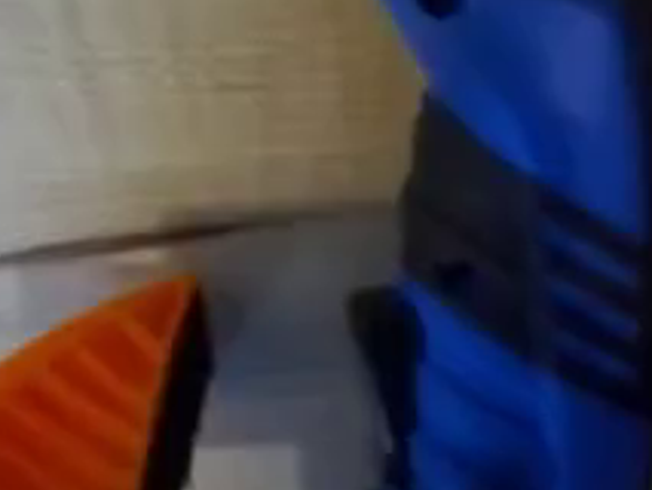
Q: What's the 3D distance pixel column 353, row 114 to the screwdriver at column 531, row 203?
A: 0.035 m
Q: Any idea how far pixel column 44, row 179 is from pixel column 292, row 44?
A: 0.049 m
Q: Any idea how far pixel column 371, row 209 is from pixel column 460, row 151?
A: 0.024 m
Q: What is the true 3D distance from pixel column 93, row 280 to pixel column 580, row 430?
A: 0.091 m
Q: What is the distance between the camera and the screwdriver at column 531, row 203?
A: 0.180 m
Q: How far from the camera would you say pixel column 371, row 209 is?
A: 0.201 m
